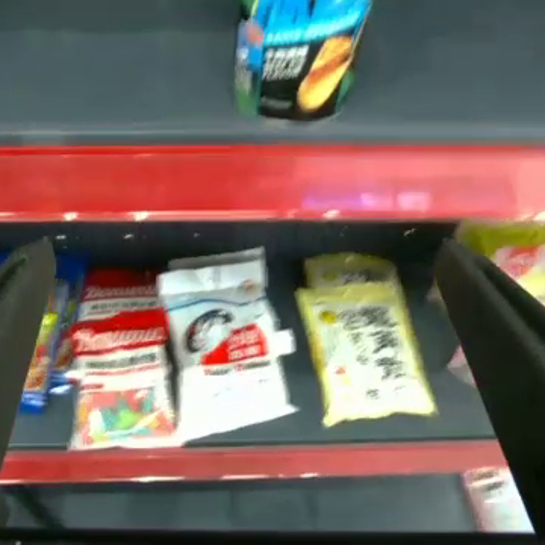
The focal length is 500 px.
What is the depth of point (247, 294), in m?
0.666
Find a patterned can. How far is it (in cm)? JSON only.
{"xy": [305, 55], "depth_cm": 24.2}
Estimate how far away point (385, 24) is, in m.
0.355
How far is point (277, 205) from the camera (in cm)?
27.1
